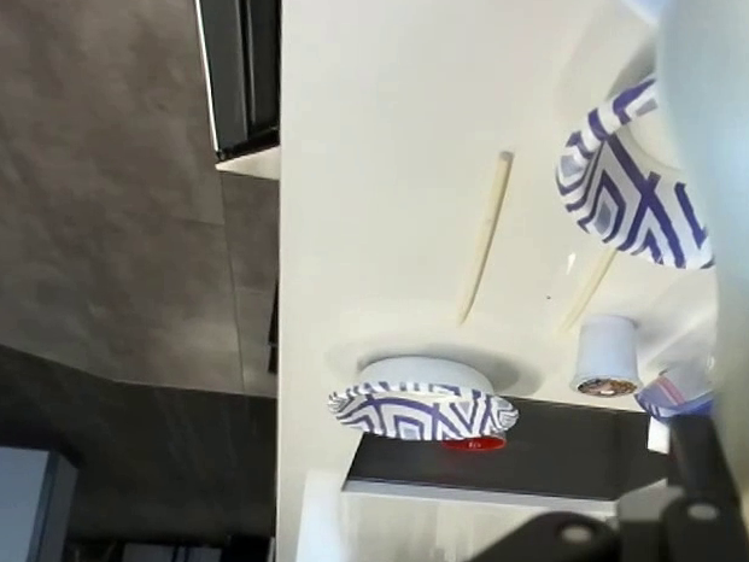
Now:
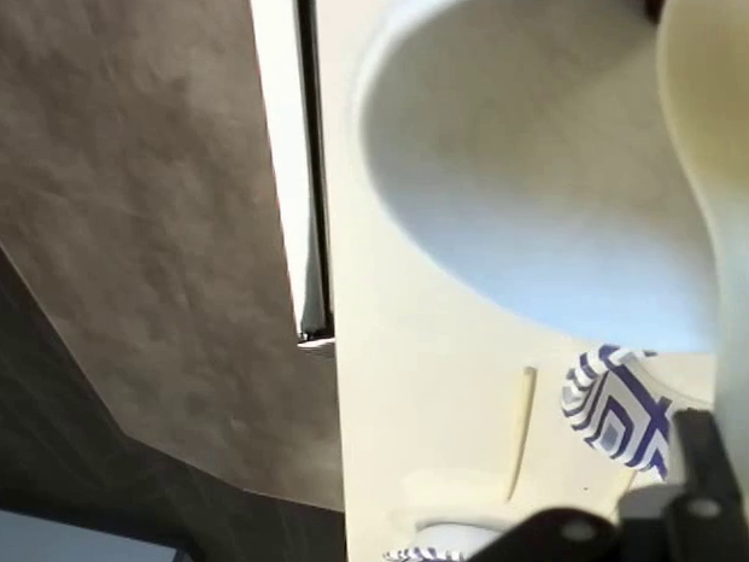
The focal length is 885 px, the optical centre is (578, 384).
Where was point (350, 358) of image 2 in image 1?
[300, 153]
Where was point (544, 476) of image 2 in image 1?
[505, 291]
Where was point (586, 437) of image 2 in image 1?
[580, 218]
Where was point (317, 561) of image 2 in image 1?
[205, 446]
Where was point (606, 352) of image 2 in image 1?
[621, 103]
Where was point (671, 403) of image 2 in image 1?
[659, 179]
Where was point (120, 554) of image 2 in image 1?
out of view
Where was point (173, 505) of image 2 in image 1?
[36, 406]
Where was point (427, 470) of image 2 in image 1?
[376, 296]
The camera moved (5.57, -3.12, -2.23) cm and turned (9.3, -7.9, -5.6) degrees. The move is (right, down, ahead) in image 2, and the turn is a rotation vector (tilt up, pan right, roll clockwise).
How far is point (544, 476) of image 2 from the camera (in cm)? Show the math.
Same point in image 1: (505, 291)
Lens distortion: small
Corrected for the turn = (505, 291) rotated by (-9.3, 7.9, 5.6) degrees = (630, 434)
Disparity in x = 630 - 544 = 86 px
Pixels from centre = 630 - 578 = 52 px
Depth = (focal length * move right - pixels from centre * move ahead) / disparity = (885 * 5.57 - 52 * (-2.23)) / 86 = (4929.45 - (-115.96)) / 86 = 5045.41 / 86 = 58.7 cm
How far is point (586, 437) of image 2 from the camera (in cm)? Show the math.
Same point in image 1: (580, 218)
Lens distortion: small
Corrected for the turn = (580, 218) rotated by (-9.3, 7.9, 5.6) degrees = (711, 369)
Disparity in x = 711 - 586 = 125 px
Pixels from centre = 711 - 578 = 133 px
Depth = (focal length * move right - pixels from centre * move ahead) / disparity = (885 * 5.57 - 133 * (-2.23)) / 125 = (4929.45 - (-296.59)) / 125 = 5226.04 / 125 = 41.8 cm
